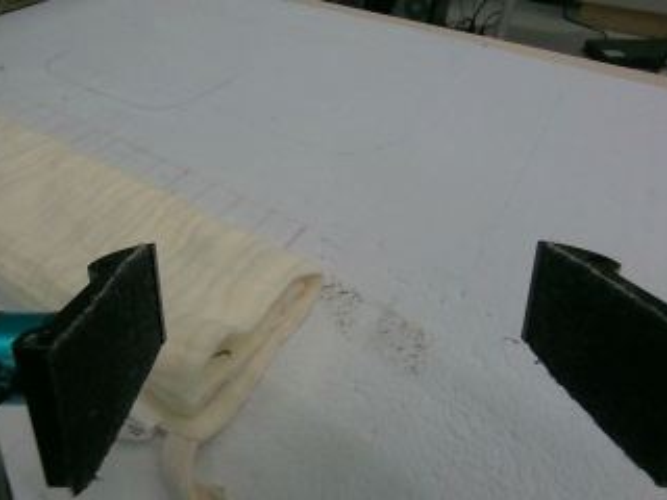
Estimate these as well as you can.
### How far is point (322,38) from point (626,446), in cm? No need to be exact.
37 centimetres

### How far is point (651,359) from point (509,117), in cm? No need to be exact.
26 centimetres

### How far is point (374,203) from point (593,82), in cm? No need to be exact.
22 centimetres

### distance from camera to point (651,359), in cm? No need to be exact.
7 centimetres

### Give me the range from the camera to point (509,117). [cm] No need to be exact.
30 centimetres

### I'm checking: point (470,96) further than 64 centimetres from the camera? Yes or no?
no

